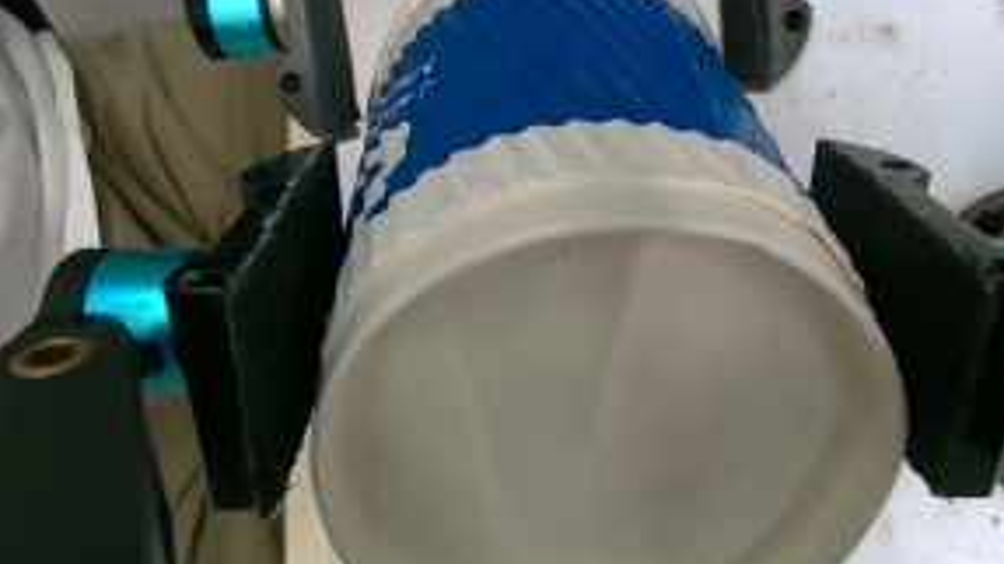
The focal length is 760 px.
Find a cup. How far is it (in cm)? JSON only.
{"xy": [596, 345], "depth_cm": 7.2}
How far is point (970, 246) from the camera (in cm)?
7.6
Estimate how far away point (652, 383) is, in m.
0.07
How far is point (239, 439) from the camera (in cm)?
7.7
